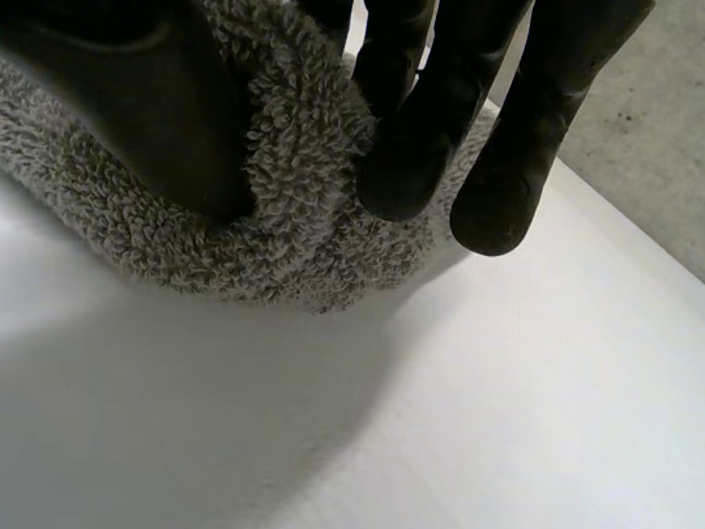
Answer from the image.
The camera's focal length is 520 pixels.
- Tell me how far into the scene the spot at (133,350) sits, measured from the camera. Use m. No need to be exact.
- 0.12 meters
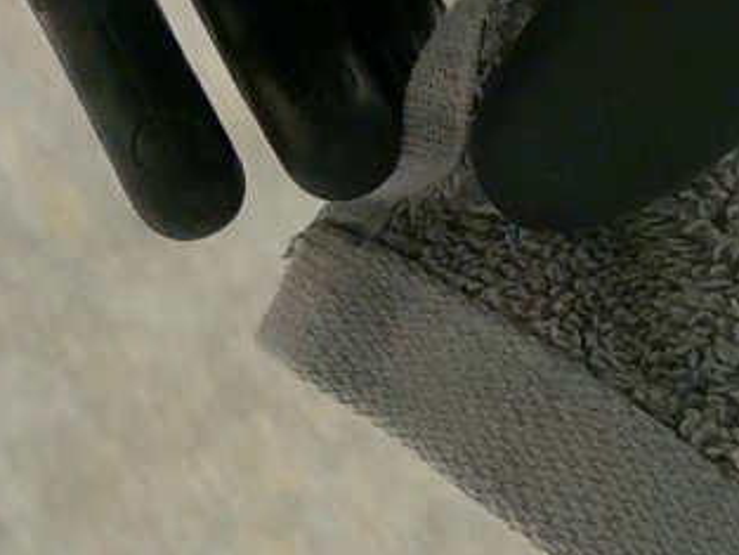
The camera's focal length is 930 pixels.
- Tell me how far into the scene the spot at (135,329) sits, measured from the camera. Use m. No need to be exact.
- 0.67 meters
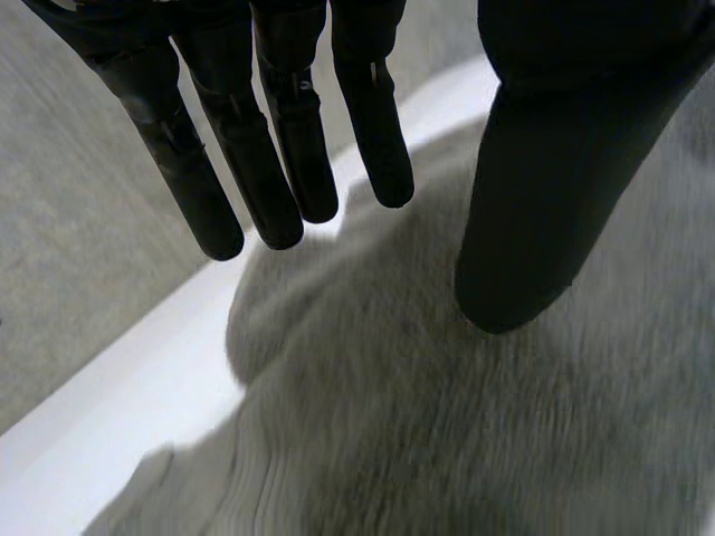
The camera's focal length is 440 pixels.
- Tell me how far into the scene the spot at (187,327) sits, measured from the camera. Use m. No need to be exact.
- 0.46 meters
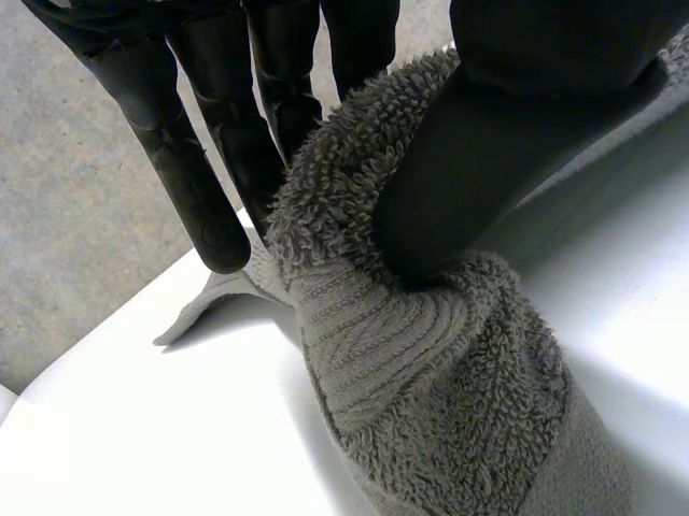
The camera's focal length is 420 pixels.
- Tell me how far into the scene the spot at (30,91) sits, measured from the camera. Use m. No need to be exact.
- 0.53 meters
